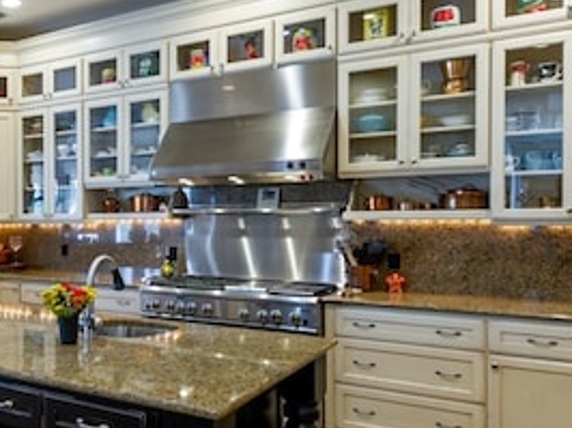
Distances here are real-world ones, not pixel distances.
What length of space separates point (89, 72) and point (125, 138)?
0.69 metres

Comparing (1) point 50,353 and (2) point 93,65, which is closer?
(1) point 50,353

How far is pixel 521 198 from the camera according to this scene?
380 cm

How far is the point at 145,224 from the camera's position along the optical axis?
16.7 feet

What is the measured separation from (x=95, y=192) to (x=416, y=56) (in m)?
2.71

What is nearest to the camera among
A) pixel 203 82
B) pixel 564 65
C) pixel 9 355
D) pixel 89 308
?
pixel 9 355

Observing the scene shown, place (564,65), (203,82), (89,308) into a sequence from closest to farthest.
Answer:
(89,308) < (564,65) < (203,82)

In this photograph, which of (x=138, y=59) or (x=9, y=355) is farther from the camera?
(x=138, y=59)

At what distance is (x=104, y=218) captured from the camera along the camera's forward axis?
16.3ft

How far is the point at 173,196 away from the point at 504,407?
2621 millimetres

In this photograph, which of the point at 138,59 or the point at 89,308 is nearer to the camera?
the point at 89,308

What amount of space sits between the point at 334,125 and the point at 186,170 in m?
1.01

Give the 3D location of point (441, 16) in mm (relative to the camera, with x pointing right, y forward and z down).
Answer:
(850, 3959, -1148)

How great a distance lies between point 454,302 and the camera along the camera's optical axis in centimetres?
379

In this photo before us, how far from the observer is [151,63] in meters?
4.74

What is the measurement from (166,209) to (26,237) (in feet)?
5.73

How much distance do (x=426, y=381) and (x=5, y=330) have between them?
226 centimetres

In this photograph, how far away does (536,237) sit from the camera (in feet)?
13.2

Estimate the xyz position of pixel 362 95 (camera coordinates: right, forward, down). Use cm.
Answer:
(43, 420, -75)

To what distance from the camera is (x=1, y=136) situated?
5.23m

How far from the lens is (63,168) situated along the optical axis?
5157 mm

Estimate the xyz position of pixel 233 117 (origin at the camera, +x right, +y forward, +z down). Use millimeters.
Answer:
(-402, 4439, -676)

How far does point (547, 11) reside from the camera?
12.3ft
